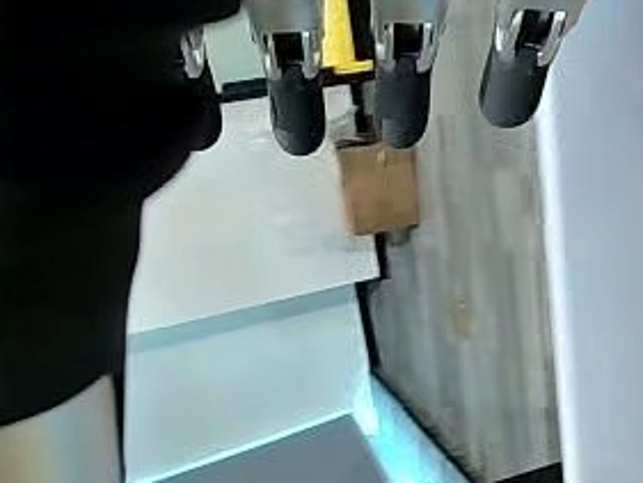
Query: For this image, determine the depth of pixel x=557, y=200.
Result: 0.405 metres
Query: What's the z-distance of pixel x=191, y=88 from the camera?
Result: 0.068 metres
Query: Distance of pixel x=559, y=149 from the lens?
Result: 0.399 metres
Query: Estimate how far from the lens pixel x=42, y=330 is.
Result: 0.064 metres
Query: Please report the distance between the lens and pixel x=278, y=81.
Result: 0.169 metres
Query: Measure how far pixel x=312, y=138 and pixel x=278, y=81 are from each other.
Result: 0.022 metres
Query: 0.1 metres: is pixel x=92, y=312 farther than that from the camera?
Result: Nope
